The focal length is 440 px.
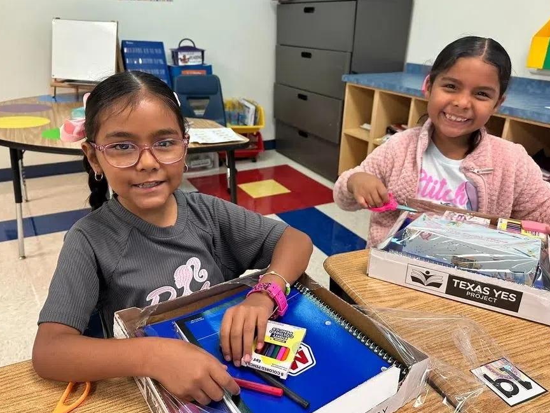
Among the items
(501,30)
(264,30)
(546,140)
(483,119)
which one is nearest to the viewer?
(483,119)

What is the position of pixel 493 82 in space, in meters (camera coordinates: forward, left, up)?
(1.10, -0.54, 0.31)

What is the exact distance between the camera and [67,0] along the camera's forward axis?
9.82 feet

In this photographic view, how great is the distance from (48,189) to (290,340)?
2.95 metres

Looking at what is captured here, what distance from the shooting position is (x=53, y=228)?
2.52m

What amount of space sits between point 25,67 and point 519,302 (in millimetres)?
3304

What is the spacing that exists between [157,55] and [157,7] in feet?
1.31

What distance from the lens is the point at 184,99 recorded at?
3.19 metres

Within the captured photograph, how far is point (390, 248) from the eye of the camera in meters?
0.87

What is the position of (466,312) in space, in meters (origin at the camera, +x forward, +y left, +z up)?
(0.79, -0.34, -0.19)

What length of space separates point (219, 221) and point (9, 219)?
2.21m

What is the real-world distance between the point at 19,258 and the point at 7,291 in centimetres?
30

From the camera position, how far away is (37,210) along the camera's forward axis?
275 centimetres

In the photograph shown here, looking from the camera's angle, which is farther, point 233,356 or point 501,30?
point 501,30

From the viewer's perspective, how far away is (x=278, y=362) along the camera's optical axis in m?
0.58

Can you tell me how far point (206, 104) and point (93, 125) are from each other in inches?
106

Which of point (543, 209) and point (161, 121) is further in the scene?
point (543, 209)

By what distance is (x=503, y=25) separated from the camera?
2486 mm

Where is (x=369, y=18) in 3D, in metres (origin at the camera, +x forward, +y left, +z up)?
(2.90, -0.62, 1.23)

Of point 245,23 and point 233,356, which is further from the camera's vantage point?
point 245,23

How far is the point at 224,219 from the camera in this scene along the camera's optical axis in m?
0.97

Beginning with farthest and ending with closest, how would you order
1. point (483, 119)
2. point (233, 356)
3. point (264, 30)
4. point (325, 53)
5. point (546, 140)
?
1. point (264, 30)
2. point (325, 53)
3. point (546, 140)
4. point (483, 119)
5. point (233, 356)

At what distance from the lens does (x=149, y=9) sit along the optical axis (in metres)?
3.24
